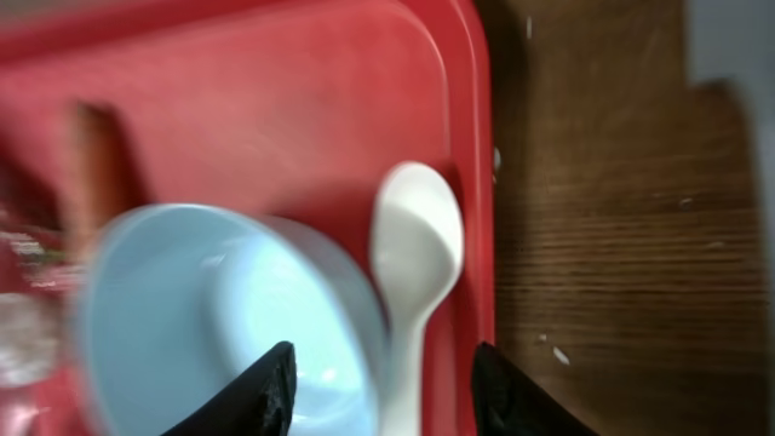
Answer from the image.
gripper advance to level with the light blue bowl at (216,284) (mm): 52
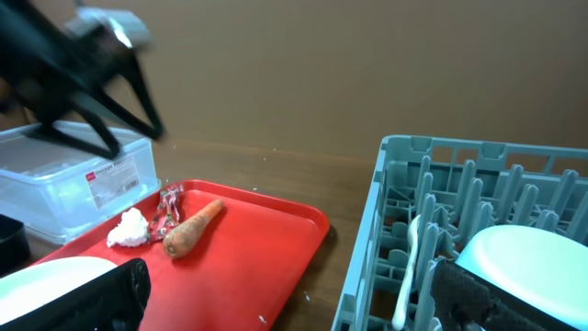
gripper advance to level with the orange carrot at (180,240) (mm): 217
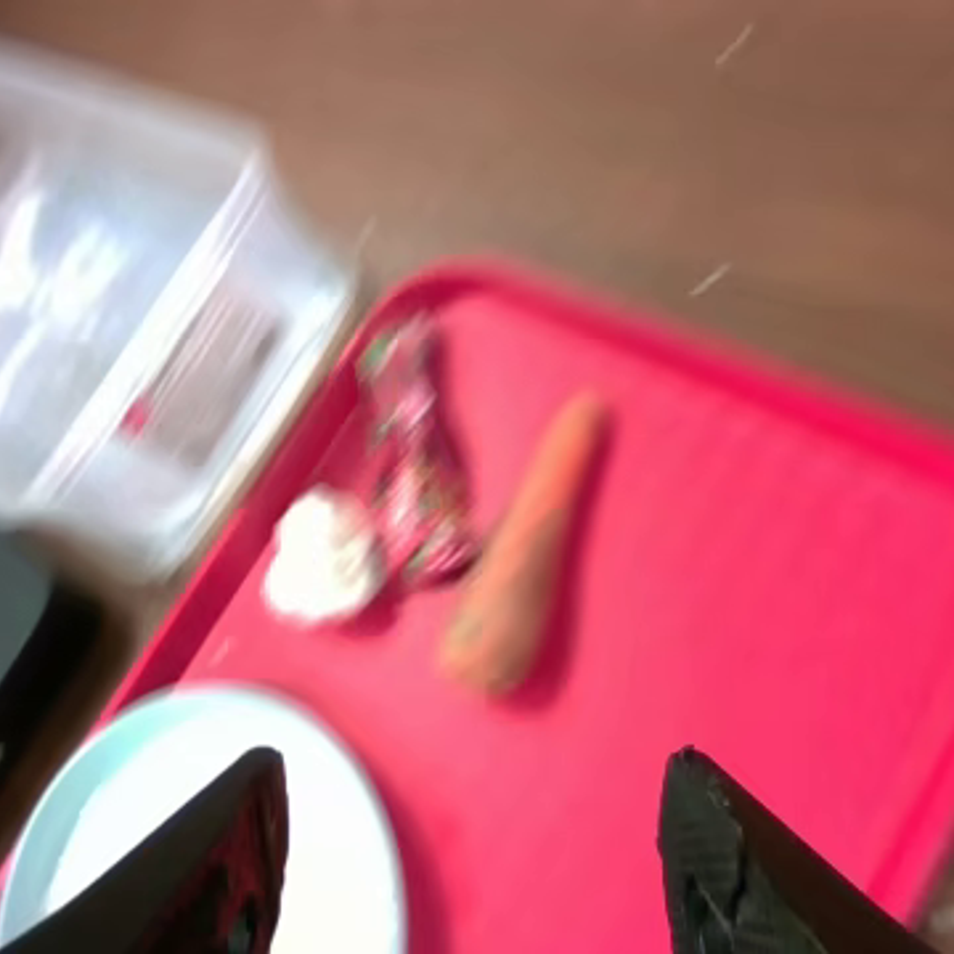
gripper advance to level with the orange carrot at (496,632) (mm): 192
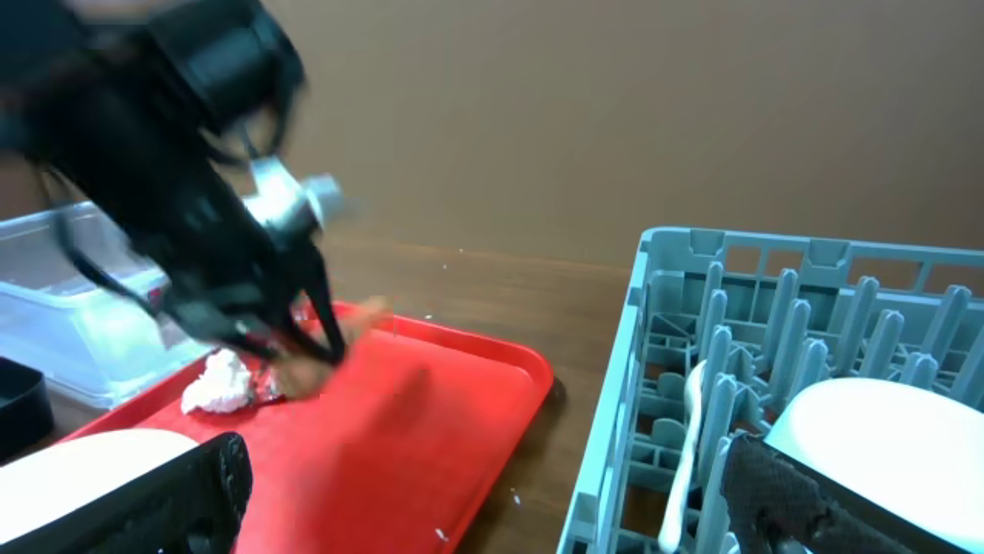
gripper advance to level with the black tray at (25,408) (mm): 217
